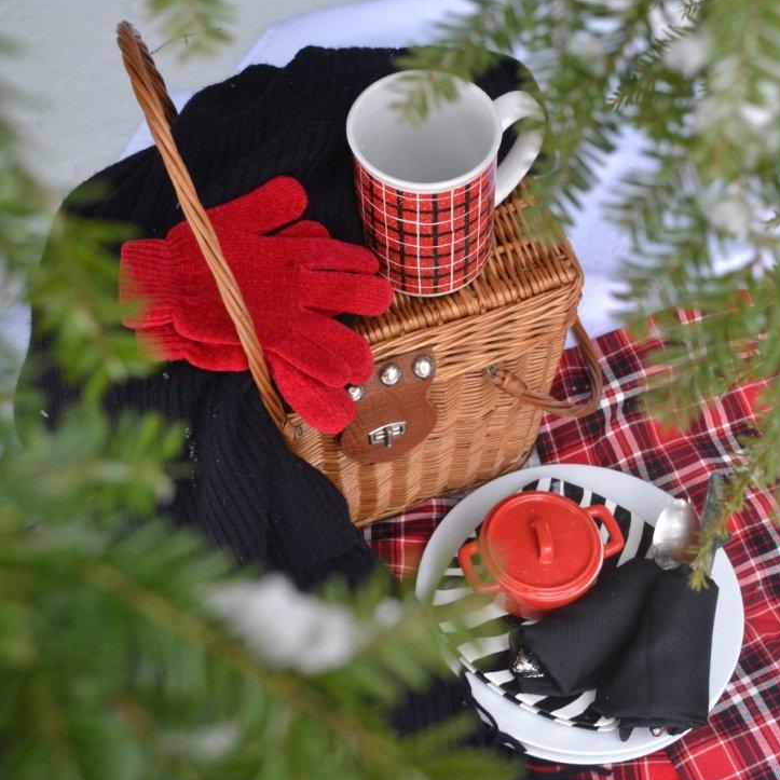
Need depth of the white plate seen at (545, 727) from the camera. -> around 0.949 meters
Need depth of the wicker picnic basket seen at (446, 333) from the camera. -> around 0.896 meters
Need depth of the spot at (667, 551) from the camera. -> around 0.994 meters
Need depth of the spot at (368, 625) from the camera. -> around 0.477 meters
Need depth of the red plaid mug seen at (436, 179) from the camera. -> around 0.925 meters
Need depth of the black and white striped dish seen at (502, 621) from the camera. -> around 0.961 meters
